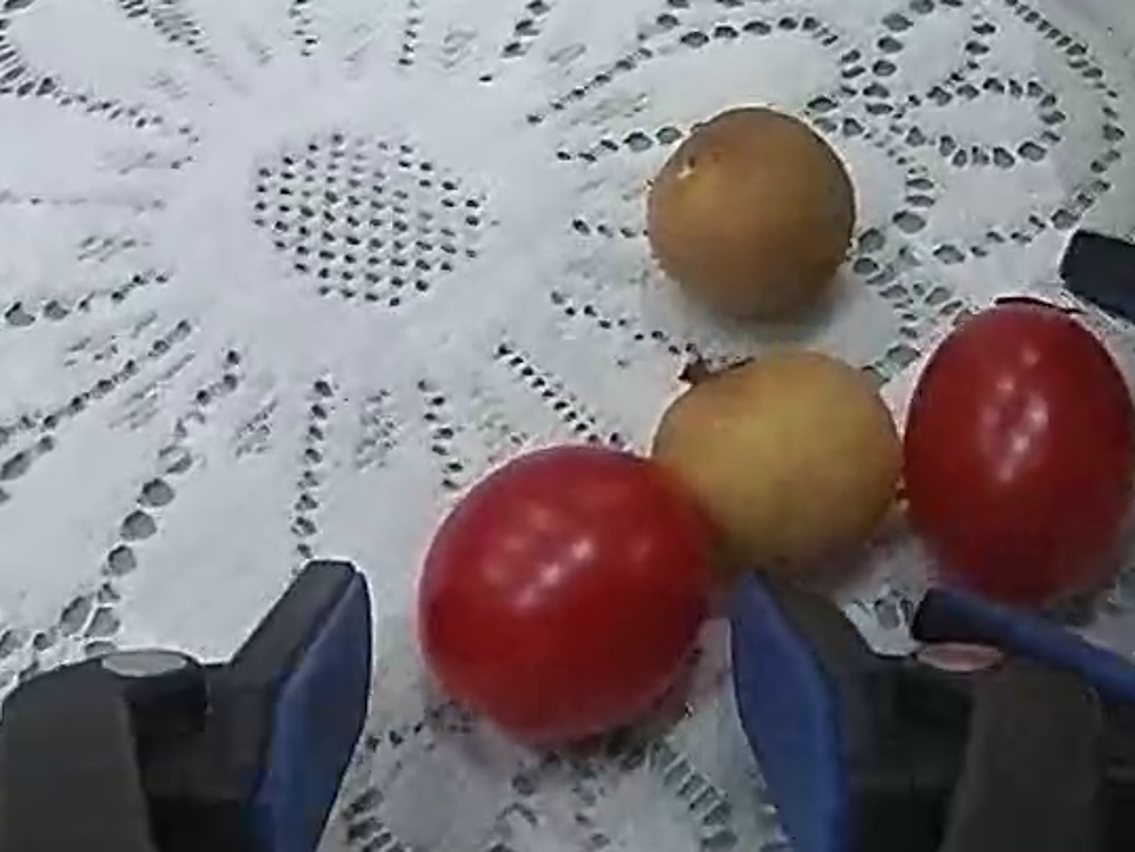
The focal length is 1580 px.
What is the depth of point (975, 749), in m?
0.091
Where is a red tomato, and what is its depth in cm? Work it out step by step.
Location: (560, 606)
Edge pixels: (488, 716), (647, 460)
Apparent span = √((647 − 488)² + (716 − 460)²) = 301 px
True span ≈ 3.2 cm
Distance = focal length × true span ÷ apparent span = 1580 × 3.2 ÷ 301 = 16.8 cm
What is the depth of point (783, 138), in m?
0.197
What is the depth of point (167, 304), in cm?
20.7
